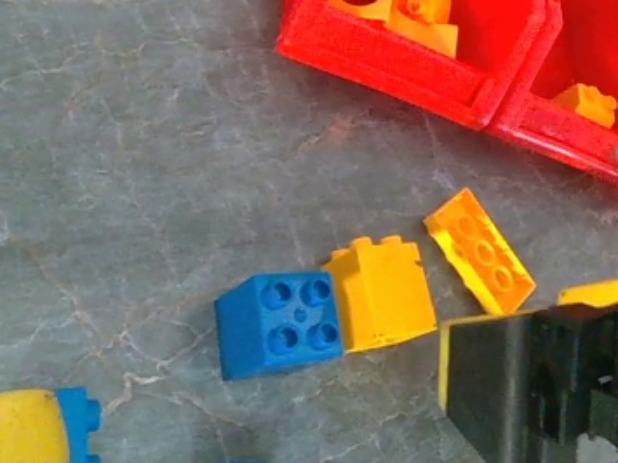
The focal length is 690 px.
[request] If this image were projected onto a see-through screen, is the yellow lego seen at [474, 246] on the right or left for viewers behind the screen?
[reply] left
[request] To move the yellow lego seen at [474, 246] off the picture by the shortest route, should it be slid left or right?
[reply] right
